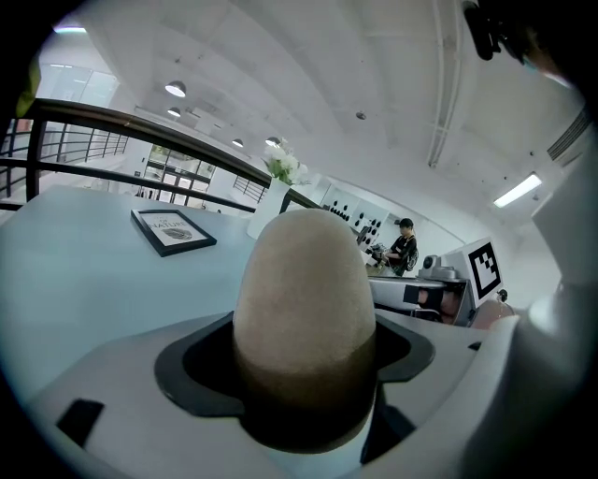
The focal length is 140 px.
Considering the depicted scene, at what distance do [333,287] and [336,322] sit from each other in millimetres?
20

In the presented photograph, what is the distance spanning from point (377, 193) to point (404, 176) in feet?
2.684

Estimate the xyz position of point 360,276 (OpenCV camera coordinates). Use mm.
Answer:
(38, 22, 81)

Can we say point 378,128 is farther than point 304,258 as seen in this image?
Yes

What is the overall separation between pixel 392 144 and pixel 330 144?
5.938 feet

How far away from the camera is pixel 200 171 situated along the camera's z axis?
14.719ft

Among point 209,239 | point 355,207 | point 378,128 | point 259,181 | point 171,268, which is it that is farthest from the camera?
point 355,207

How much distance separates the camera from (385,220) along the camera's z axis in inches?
167.42

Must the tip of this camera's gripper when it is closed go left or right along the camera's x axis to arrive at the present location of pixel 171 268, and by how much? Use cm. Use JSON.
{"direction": "left", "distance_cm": 24.0}

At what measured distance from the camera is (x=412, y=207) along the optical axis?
280.7 cm

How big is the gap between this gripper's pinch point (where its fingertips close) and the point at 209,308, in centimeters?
17.4

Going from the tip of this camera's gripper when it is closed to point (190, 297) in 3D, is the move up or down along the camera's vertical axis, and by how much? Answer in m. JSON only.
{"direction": "down", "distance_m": 0.038}

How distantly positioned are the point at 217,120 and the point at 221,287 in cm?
593.7

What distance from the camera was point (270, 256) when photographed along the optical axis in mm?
89

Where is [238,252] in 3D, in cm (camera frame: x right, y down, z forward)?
(-17.1, 3.5, 38.4)

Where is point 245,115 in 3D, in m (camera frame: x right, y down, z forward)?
(-1.737, -4.058, 3.551)

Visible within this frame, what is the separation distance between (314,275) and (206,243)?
1.124 ft

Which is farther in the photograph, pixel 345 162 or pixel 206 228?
pixel 345 162

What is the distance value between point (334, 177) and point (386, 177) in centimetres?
143.8

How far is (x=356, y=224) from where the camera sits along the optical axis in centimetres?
489.3

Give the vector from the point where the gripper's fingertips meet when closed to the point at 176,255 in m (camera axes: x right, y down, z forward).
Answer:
(-0.259, -0.020, 0.125)

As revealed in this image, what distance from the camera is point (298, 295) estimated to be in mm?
76

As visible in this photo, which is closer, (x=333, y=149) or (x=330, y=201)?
(x=333, y=149)

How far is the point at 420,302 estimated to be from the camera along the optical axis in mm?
112

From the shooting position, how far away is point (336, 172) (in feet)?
12.579

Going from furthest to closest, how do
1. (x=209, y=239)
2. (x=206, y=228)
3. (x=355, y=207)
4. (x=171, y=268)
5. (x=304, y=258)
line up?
(x=355, y=207) > (x=206, y=228) > (x=209, y=239) > (x=171, y=268) > (x=304, y=258)

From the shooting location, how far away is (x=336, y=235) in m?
0.094
